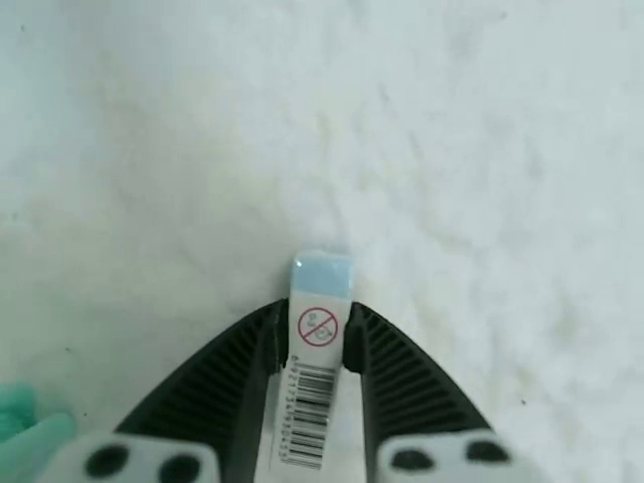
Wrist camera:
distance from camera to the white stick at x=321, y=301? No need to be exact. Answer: Approx. 13 cm
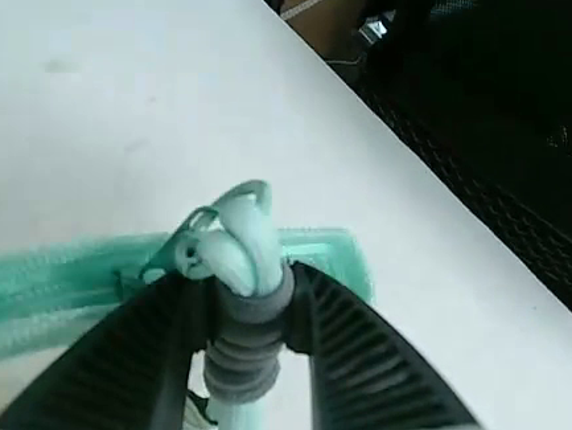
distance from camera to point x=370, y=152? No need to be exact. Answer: Approx. 48 cm
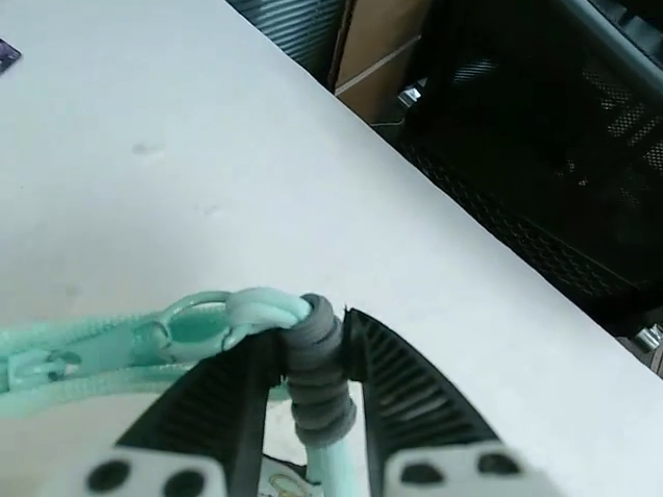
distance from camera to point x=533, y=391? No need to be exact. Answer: Approx. 38 cm
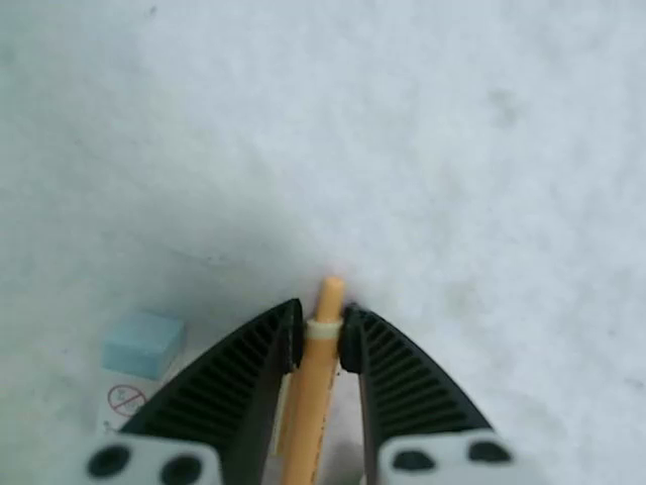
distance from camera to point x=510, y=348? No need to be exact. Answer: Approx. 14 cm
